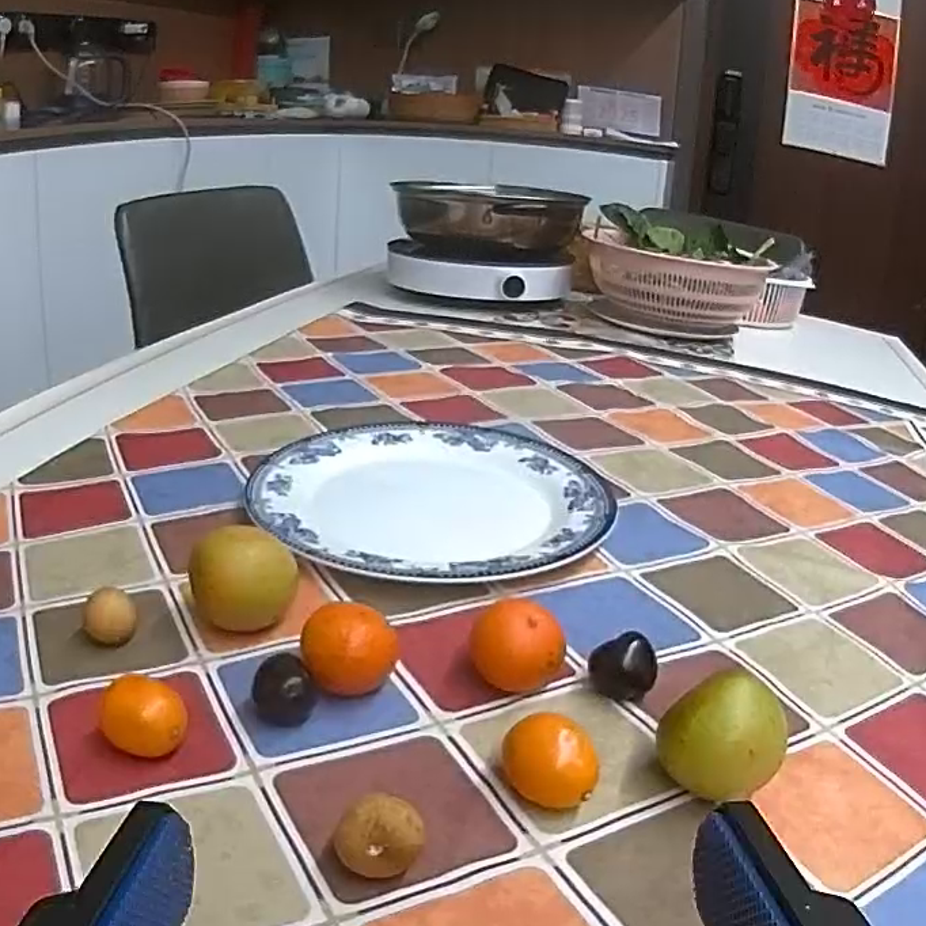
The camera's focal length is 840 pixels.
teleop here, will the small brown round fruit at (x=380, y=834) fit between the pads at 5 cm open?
Yes
